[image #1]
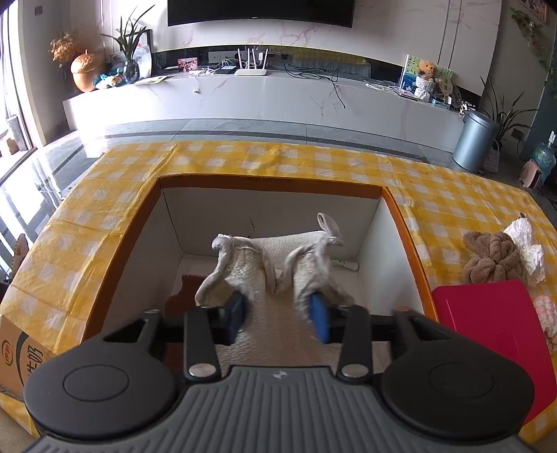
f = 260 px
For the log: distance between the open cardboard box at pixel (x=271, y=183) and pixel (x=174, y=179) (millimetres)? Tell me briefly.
approx 88 millimetres
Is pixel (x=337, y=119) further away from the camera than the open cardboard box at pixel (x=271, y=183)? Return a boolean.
true
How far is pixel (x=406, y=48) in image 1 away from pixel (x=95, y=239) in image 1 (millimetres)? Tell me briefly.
Straight line: 1971 millimetres.
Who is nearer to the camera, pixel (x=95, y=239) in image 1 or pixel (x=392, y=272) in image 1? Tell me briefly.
Going with pixel (x=392, y=272) in image 1.
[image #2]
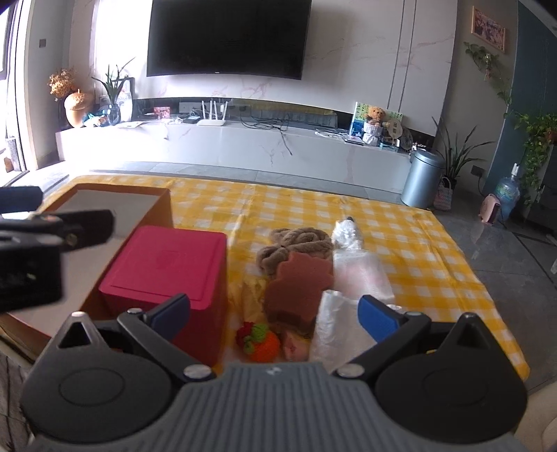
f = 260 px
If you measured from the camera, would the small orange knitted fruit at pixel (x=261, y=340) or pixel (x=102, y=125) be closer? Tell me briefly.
The small orange knitted fruit at pixel (x=261, y=340) is the nearer one.
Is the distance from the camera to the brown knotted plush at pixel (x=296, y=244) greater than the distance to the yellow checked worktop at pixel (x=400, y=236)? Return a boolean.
false
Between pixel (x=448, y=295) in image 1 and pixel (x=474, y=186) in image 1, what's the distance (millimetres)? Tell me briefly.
Close to 496 millimetres.
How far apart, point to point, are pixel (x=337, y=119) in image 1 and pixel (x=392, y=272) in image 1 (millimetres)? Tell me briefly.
They're about 1549 millimetres apart.
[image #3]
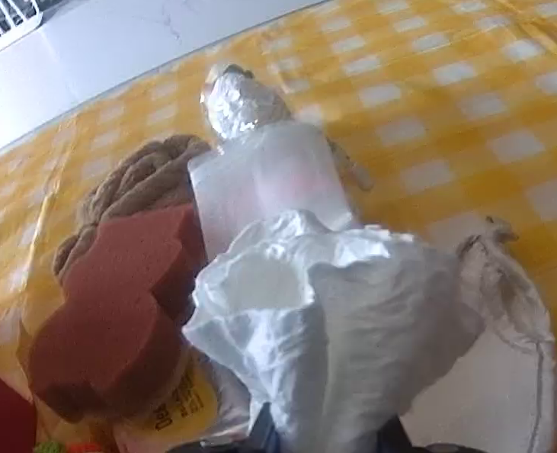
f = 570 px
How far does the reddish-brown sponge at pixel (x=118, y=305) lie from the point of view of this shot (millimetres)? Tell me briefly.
Somewhere near 261 millimetres.
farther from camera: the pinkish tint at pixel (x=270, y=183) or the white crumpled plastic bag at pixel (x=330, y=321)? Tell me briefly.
That's the pinkish tint.
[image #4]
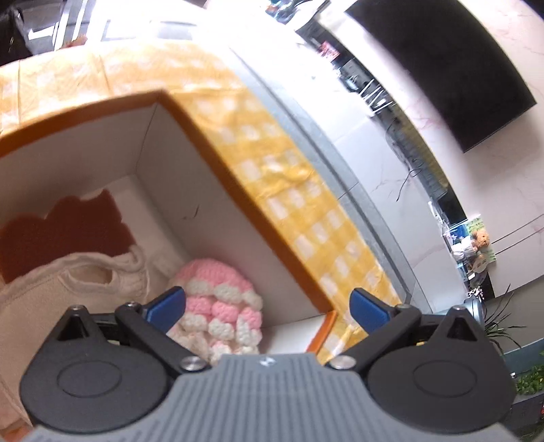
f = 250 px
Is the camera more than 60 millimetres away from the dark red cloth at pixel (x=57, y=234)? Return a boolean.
true
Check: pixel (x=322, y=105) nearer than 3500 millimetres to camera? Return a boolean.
true
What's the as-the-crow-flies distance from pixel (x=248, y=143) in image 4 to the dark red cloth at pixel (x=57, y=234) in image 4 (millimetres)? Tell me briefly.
It's about 307 millimetres.
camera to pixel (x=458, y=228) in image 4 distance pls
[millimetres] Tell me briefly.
1415 millimetres, roughly.
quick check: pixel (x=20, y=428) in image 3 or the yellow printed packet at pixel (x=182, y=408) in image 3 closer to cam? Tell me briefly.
The yellow printed packet at pixel (x=182, y=408) in image 3 sits closer.
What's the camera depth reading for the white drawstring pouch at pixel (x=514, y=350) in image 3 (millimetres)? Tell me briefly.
Roughly 233 millimetres.
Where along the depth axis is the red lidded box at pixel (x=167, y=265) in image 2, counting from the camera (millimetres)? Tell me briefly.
I'd estimate 251 millimetres.
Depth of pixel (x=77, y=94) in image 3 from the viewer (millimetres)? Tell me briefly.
That's 1761 millimetres.
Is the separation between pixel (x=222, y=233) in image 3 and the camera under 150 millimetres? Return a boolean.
false
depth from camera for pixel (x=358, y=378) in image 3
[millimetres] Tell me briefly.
Pixel (x=358, y=378) in image 3 sits about 112 millimetres away.
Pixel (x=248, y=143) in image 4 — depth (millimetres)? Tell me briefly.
It's 386 millimetres away.
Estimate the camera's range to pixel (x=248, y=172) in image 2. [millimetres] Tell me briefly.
1797 millimetres.
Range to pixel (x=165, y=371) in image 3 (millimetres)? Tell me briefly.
It's about 244 millimetres away.
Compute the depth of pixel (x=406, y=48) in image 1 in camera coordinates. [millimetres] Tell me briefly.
Around 1292 millimetres.
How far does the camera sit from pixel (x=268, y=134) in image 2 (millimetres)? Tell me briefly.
It's 1686 millimetres away.
